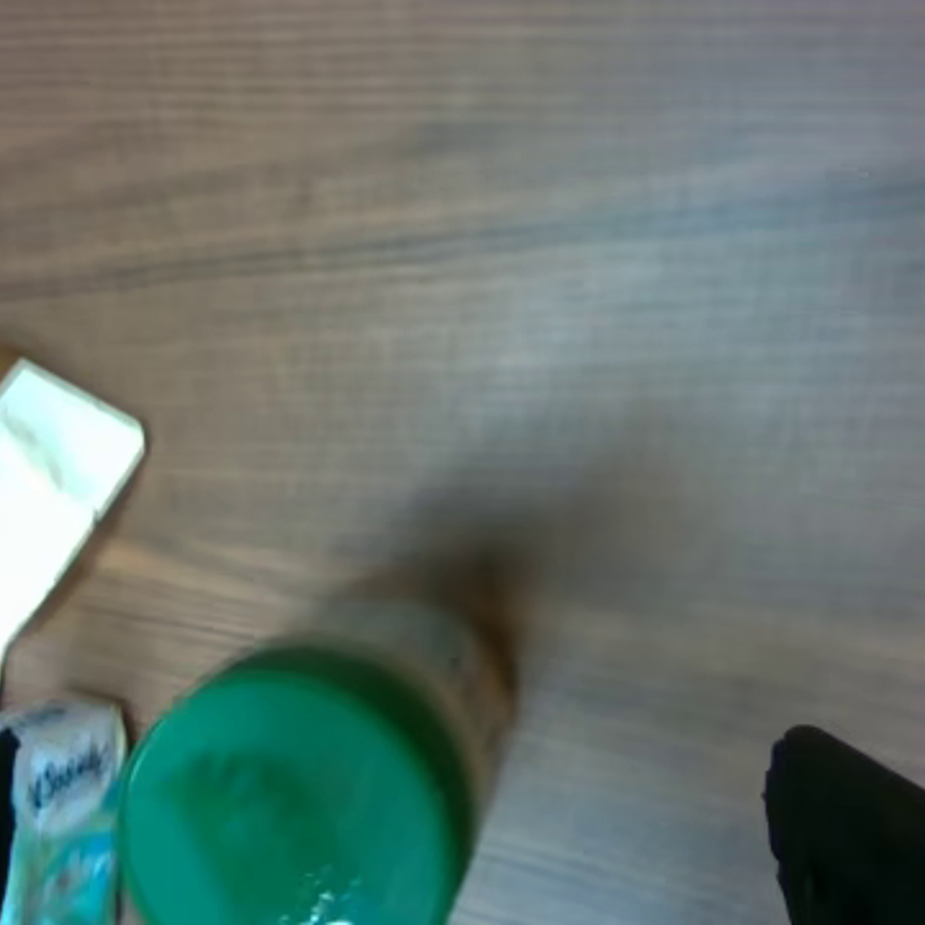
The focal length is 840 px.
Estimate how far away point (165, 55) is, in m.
0.239
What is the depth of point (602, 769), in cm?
21.6
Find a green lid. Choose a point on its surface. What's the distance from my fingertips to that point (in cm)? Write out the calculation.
Where the fingertips would meet: pixel (410, 765), depth ≈ 9.5 cm
Green lid: pixel (296, 792), depth ≈ 14.5 cm
Ahead = object depth - fingertip depth = 14.5 - 9.5 = 5.0 cm
Right of the fingertips ≈ -2.0 cm
Down from the fingertips ≈ 2.3 cm
Distance = sqrt(ahead^2 + right^2 + down^2) = sqrt(5.0^2 + (-2.0)^2 + 2.3^2) = 5.9 cm
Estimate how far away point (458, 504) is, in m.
0.223
